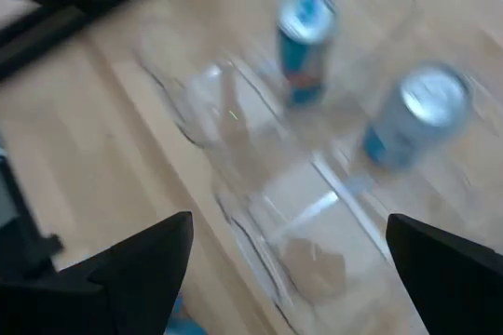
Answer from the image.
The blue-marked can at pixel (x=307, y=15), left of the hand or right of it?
right
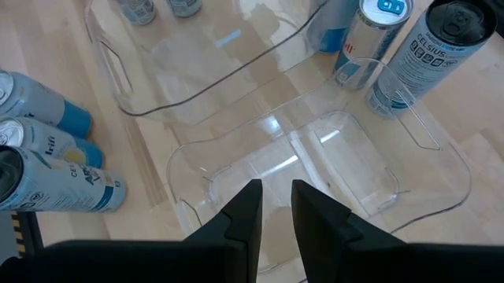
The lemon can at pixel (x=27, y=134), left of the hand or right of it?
left
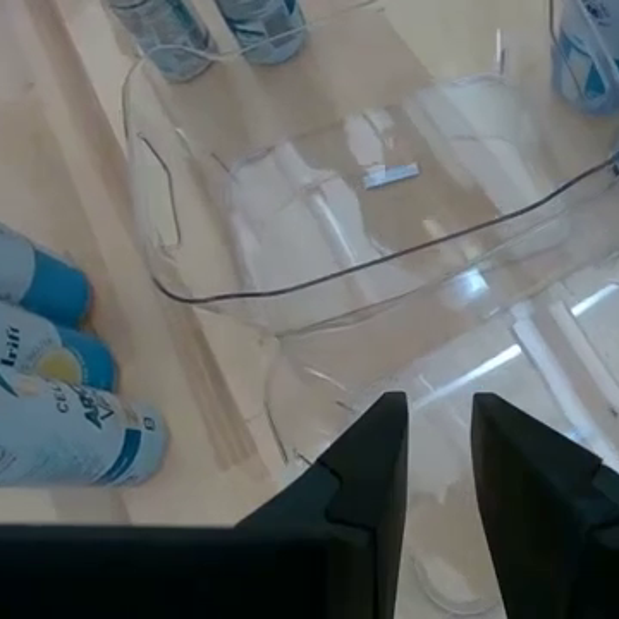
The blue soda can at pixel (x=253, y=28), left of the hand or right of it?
left
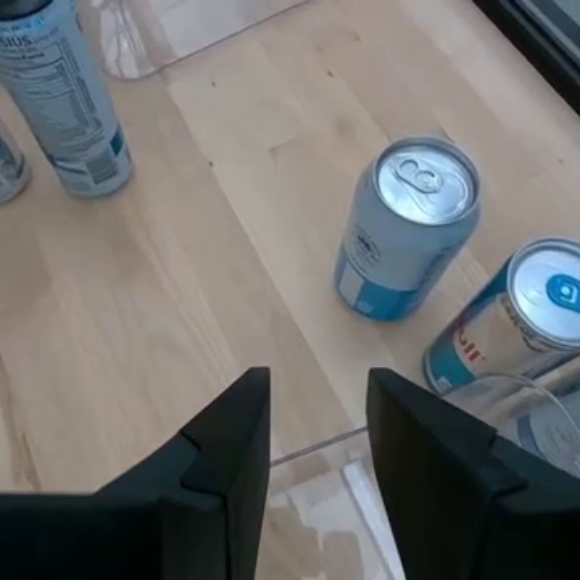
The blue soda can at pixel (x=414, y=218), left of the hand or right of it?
right
